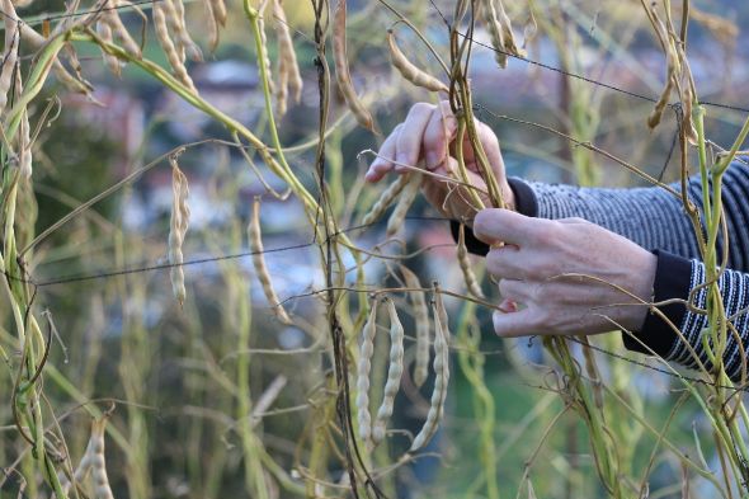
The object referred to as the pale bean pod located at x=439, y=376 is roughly 91 mm long.
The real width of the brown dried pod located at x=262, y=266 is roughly 9 mm.
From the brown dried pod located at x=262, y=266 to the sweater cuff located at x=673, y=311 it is 285 mm.
